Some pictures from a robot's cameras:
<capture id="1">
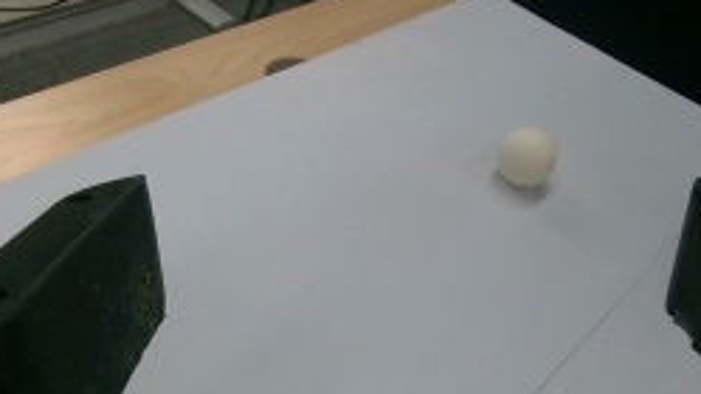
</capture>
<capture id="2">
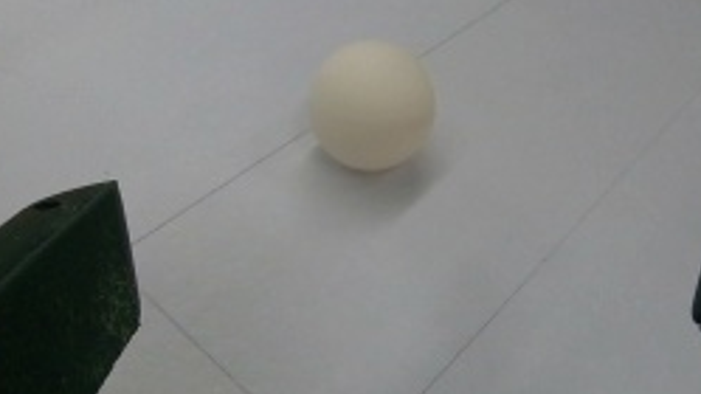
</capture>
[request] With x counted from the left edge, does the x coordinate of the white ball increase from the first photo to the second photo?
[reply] no
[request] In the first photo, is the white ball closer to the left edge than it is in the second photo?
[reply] no
